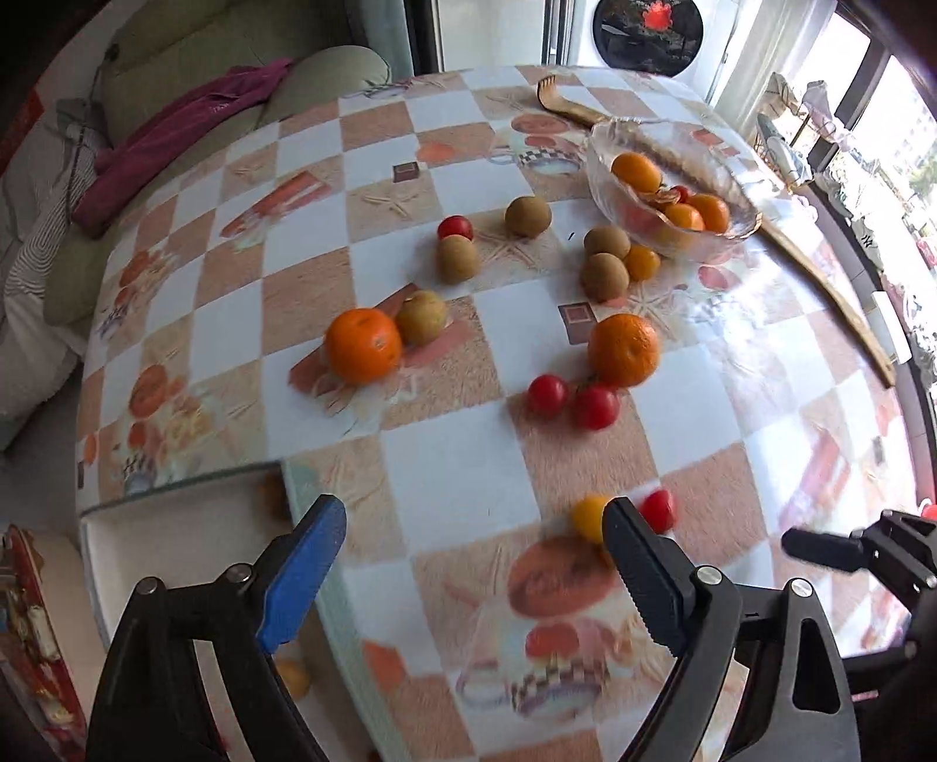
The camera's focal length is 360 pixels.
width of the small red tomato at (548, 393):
1.9 cm
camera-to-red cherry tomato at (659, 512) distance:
14.7 cm
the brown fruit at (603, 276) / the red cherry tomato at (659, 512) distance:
12.5 cm
